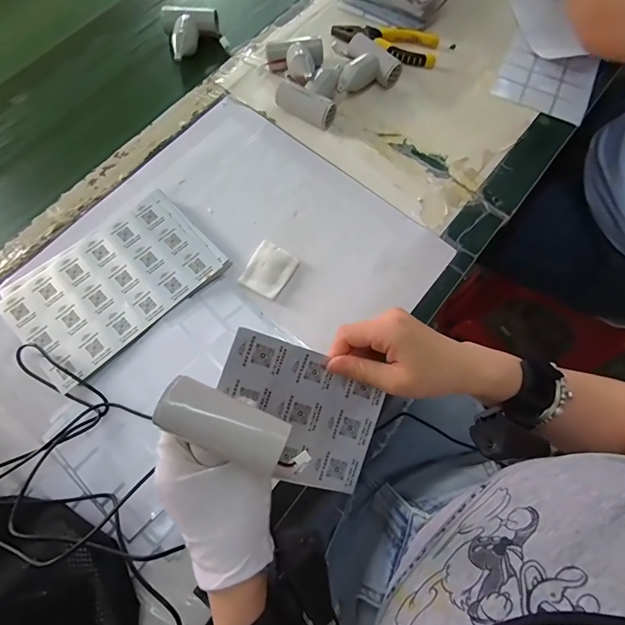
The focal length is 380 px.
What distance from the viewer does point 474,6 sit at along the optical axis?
22.94 inches

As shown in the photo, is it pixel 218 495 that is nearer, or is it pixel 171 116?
pixel 218 495

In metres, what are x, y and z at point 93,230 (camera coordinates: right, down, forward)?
(-0.256, -0.096, 0.446)

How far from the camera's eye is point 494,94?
54.0 cm

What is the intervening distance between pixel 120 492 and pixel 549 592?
350mm

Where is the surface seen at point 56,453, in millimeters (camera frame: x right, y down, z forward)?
(-253, 139, 378)

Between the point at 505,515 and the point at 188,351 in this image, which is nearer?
the point at 505,515

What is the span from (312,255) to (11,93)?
50.3 centimetres

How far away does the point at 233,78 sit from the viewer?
536 mm

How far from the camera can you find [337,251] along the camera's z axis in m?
0.458

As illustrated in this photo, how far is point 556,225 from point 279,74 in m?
0.487

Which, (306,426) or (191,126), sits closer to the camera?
(306,426)

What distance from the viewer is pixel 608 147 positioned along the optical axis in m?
0.554

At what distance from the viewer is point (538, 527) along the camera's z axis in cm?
22.5

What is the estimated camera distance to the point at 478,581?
0.221 meters

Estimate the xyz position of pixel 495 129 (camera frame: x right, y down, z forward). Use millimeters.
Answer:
(247, -248, 517)

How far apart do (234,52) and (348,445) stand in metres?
0.563

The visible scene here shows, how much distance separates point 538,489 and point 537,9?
2.226 feet

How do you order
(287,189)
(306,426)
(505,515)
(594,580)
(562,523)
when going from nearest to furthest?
1. (594,580)
2. (562,523)
3. (505,515)
4. (306,426)
5. (287,189)

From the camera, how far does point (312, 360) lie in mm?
299

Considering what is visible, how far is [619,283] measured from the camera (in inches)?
23.42

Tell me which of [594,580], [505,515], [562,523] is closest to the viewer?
[594,580]

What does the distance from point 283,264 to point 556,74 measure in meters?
0.483
